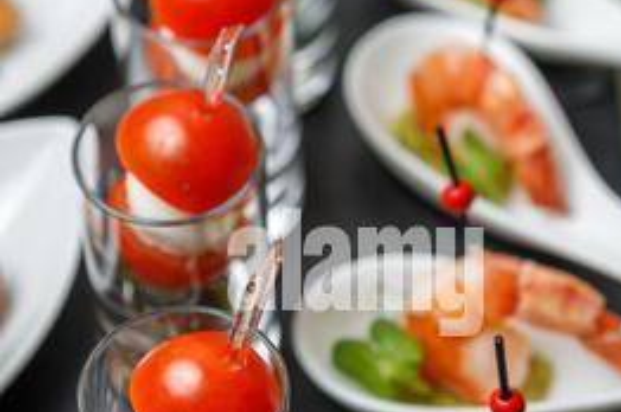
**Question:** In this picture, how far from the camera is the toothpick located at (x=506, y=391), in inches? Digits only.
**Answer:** 25.3

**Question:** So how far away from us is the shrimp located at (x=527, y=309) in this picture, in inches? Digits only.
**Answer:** 27.3

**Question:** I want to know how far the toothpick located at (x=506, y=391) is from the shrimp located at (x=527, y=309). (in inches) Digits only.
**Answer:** 2.2

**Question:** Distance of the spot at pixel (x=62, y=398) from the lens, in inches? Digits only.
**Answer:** 27.2

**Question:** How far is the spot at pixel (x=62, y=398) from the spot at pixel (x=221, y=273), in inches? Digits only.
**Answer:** 2.0

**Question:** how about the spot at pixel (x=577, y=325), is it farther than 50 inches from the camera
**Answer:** no

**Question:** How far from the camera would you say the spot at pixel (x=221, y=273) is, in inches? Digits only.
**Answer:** 26.6

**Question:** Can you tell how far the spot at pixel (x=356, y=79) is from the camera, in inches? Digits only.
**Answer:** 30.1

